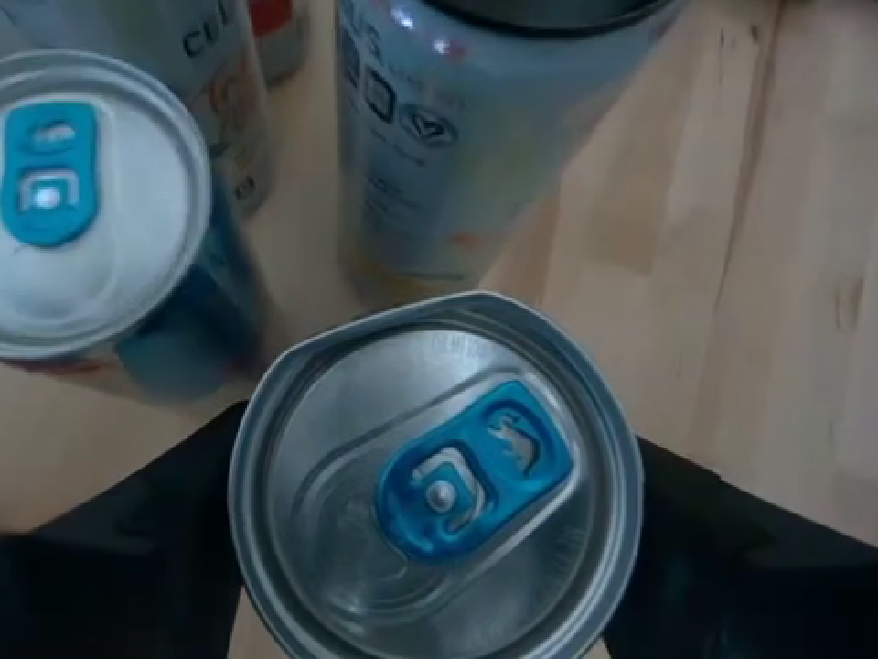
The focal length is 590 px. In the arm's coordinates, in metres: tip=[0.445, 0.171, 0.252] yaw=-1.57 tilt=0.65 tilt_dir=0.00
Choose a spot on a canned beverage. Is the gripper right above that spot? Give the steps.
Canned beverage: pixel (63, 255)
Going straight down, the gripper lands at: (420, 439)
Offset right in the image ≈ -0.057 m
Offset up in the image ≈ 0.025 m
Image right, in the arm's axes = (cos(yaw), sin(yaw)) = (cos(-1.57), sin(-1.57)) = (0.001, -1.000)
Image up, in the arm's axes = (-sin(yaw), cos(yaw)) = (1.000, 0.001)
Move = offset right × image right + offset up × image up = -0.057 × (0.001, -1.000) + 0.025 × (1.000, 0.001) = (0.025, 0.057) m
Target = tip + move = (0.445, 0.171) + (0.025, 0.057) = (0.470, 0.228) m
Distance to move = √(0.025² + 0.057²) = 0.062 m
Lined up (within 0.02 m)? 0.062 ≥ 0.02, so no
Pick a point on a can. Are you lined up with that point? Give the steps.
Can: pixel (438, 476)
Going straight down, the gripper lands at: (420, 439)
Offset right in the image ≈ 0.000 m
Offset up in the image ≈ -0.009 m
Image right, in the arm's axes = (cos(yaw), sin(yaw)) = (cos(-1.57), sin(-1.57)) = (0.001, -1.000)
Image up, in the arm's axes = (-sin(yaw), cos(yaw)) = (1.000, 0.001)
Move = offset right × image right + offset up × image up = 0.000 × (0.001, -1.000) + (-0.009) × (1.000, 0.001) = (-0.009, 0.000) m
Target = tip + move = (0.445, 0.171) + (-0.009, 0.000) = (0.436, 0.171) m
Distance to move = √((-0.009)² + 0.000²) = 0.009 m
Lined up (within 0.02 m)? 0.009 < 0.02, so yes
